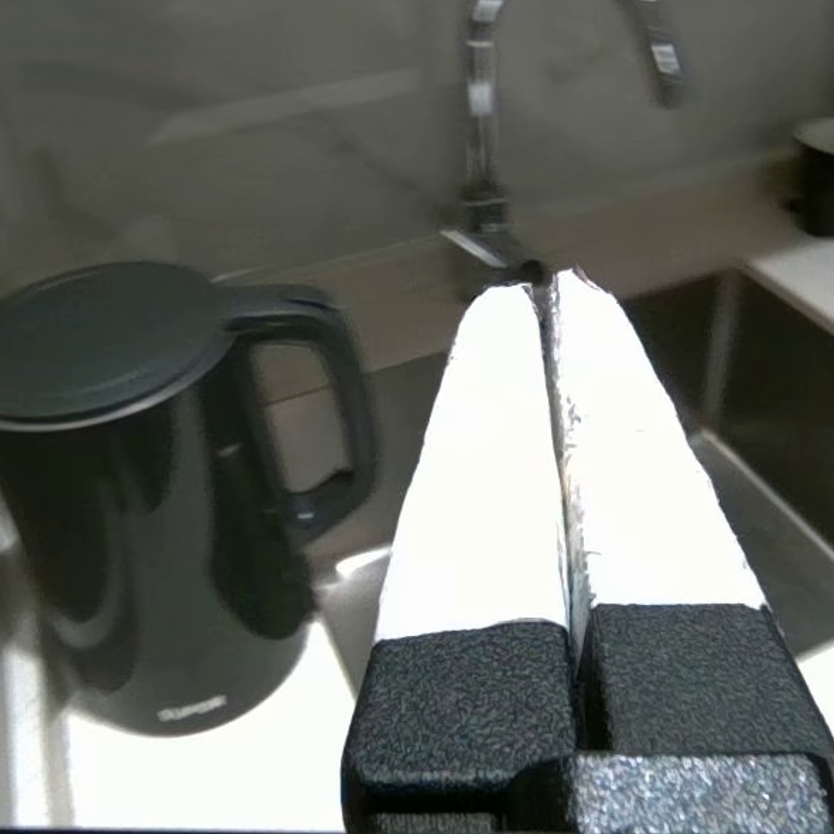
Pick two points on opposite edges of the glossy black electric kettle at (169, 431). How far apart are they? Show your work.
Real size ~ 24.7 cm
Opposite edges: (86, 268), (290, 666)
Size in pixels = sqrt((290 - 86)**2 + (666 - 268)**2) = 447 px
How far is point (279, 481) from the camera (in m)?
0.489
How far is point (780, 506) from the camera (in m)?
0.908
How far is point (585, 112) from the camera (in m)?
0.855
